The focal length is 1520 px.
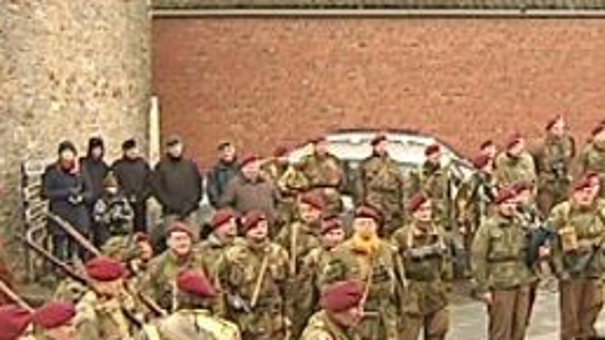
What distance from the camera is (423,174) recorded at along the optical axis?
60.4ft

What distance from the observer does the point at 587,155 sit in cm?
2013

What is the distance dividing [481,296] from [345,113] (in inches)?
594

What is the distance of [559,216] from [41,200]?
7.47 m

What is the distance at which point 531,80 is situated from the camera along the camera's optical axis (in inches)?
1139

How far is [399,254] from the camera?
13524 millimetres

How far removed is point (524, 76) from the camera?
29.0 m

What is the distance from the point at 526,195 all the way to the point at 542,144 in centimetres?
632

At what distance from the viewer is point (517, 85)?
2901 centimetres

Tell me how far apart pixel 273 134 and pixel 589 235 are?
1562 centimetres

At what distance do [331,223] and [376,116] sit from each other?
16.3 metres

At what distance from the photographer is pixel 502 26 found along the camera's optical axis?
29.0m

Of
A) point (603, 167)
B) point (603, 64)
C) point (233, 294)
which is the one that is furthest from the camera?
point (603, 64)

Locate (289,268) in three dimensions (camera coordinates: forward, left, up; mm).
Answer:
(13201, 110, -850)

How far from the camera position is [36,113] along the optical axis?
20.0m

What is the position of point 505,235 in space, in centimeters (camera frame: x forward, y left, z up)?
(1427, -191, -62)

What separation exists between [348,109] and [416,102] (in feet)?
4.33

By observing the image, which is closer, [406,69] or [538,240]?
[538,240]

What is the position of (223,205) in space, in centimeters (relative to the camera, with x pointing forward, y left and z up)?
(1673, 85, -38)

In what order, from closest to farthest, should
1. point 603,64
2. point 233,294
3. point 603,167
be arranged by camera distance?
1. point 233,294
2. point 603,167
3. point 603,64

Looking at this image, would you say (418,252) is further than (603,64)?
No

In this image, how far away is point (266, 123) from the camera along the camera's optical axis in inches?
1176

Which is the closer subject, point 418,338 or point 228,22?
point 418,338
